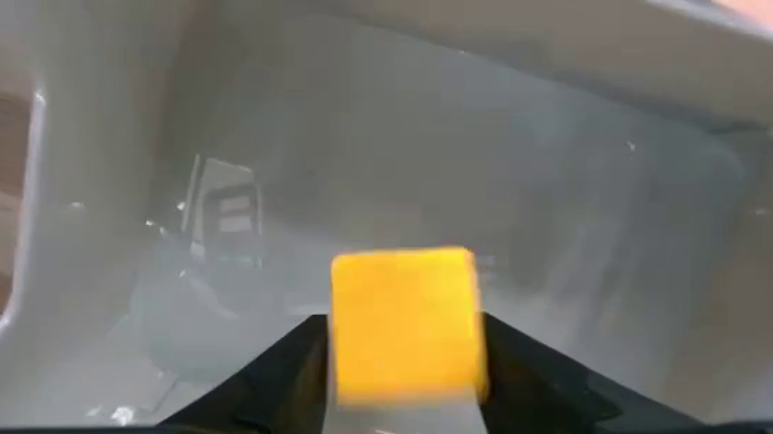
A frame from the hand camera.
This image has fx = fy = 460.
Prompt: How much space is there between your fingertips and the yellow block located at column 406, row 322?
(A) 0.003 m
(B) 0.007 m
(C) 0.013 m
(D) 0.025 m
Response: D

